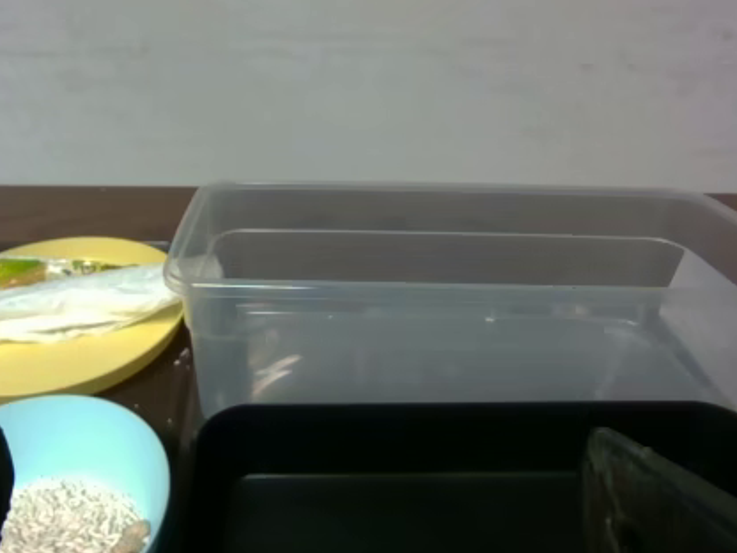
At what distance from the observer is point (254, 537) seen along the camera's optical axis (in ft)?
0.859

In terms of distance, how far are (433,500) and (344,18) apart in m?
0.431

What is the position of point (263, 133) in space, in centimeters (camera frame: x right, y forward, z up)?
(-10.9, 58.1, 14.7)

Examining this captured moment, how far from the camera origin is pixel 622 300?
0.911 ft

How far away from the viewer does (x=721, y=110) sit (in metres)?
0.619

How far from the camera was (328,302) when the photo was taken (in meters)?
0.265

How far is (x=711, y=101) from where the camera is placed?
24.09 inches

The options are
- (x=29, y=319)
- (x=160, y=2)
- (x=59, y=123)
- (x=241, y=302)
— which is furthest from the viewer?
(x=59, y=123)

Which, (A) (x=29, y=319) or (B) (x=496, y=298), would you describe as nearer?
(B) (x=496, y=298)

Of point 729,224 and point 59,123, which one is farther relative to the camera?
point 59,123

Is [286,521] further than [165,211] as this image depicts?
No

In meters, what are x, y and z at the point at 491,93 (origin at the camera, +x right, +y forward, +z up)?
(0.119, 0.585, 0.181)

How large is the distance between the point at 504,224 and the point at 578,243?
2.02 inches

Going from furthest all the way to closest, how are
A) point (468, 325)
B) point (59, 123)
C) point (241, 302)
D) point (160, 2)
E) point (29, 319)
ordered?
1. point (59, 123)
2. point (160, 2)
3. point (29, 319)
4. point (468, 325)
5. point (241, 302)

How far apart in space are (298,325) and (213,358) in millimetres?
47

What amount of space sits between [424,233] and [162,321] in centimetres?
18.7

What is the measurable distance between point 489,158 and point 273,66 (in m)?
0.242

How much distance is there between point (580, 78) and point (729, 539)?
1.930 feet

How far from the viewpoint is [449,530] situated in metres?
0.278

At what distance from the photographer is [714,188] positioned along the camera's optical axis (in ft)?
2.178

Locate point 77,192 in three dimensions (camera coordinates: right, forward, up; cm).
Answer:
(-30.9, 57.3, 8.9)

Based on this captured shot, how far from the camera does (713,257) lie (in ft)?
1.220

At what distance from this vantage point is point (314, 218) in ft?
1.247
